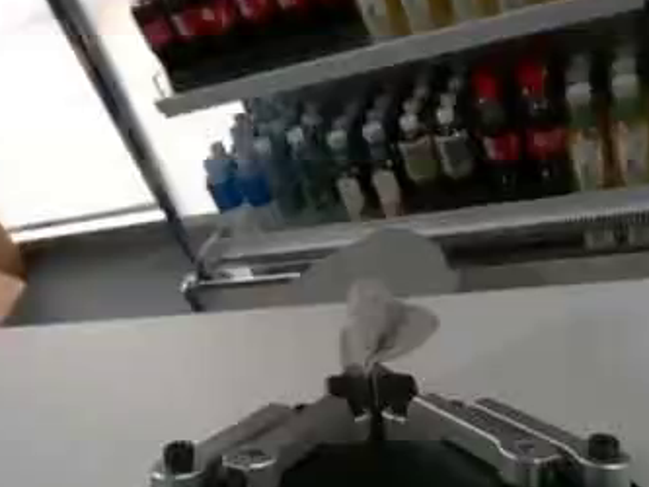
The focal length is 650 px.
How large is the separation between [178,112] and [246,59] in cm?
19.0

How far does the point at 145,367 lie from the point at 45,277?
97.11 inches

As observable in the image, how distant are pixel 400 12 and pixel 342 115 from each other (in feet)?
0.883

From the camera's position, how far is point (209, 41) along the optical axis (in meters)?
1.188

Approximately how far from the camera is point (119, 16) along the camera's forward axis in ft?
6.477

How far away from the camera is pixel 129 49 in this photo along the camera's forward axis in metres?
2.027

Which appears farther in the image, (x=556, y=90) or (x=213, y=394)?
(x=556, y=90)

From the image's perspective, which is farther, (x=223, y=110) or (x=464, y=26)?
(x=223, y=110)

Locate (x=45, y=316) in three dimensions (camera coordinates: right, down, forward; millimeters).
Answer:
(-1004, 265, 2371)

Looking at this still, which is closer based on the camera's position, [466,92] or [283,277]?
[466,92]

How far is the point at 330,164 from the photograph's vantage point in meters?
1.244

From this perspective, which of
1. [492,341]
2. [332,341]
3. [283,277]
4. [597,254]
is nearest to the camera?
[492,341]

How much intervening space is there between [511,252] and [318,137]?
16.49 inches

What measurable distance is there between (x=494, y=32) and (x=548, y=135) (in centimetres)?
19.3

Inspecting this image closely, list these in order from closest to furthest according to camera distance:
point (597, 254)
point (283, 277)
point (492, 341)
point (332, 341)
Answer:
point (492, 341)
point (332, 341)
point (597, 254)
point (283, 277)

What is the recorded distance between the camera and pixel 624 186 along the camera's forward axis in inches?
40.91

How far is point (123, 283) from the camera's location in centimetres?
236.0

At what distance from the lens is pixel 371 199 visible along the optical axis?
1242mm

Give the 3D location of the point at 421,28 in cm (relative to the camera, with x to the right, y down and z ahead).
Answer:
(15.7, -34.5, 103.3)

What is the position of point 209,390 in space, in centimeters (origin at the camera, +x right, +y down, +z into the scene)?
(-6.5, 8.4, 37.1)

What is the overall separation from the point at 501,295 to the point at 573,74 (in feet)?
2.665

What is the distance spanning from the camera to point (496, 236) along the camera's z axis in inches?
43.88

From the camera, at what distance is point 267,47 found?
116.7cm
